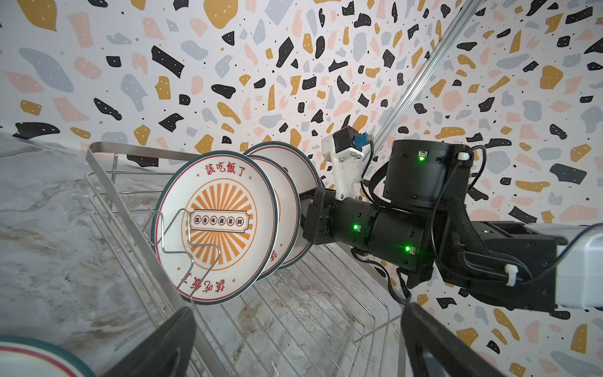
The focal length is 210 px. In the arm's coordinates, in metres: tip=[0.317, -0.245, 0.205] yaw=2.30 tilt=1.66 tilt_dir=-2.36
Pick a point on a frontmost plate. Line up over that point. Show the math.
Frontmost plate: at (220, 186)
Where the gripper would land: below the image
Error right in the image ≈ -0.084 m
Error up in the image ≈ 0.208 m
Image right, in the arm's axes = (cos(yaw), sin(yaw)) = (cos(2.30), sin(2.30)) = (-0.666, 0.746)
Image up, in the arm's axes = (-sin(yaw), cos(yaw)) = (-0.746, -0.666)
Move = error right * image right + error up * image up = -0.084 * (-0.666, 0.746) + 0.208 * (-0.746, -0.666) = (-0.099, -0.201) m
Goal = tip + move = (0.317, -0.245) + (-0.099, -0.201) = (0.218, -0.446) m
Distance to move = sqrt((-0.099)^2 + (-0.201)^2) = 0.224 m
Lined up already (within 0.02 m)? 0.224 >= 0.02, so no
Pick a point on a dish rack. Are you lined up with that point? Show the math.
Dish rack: at (311, 322)
Where the gripper would land: below the image
Error right in the image ≈ 0.142 m
Error up in the image ≈ 0.199 m
Image right, in the arm's axes = (cos(yaw), sin(yaw)) = (cos(2.30), sin(2.30)) = (-0.666, 0.746)
Image up, in the arm's axes = (-sin(yaw), cos(yaw)) = (-0.746, -0.666)
Move = error right * image right + error up * image up = 0.142 * (-0.666, 0.746) + 0.199 * (-0.746, -0.666) = (-0.243, -0.027) m
Goal = tip + move = (0.317, -0.245) + (-0.243, -0.027) = (0.074, -0.272) m
Distance to move = sqrt((-0.243)^2 + (-0.027)^2) = 0.244 m
Lined up (within 0.02 m)? 0.244 >= 0.02, so no
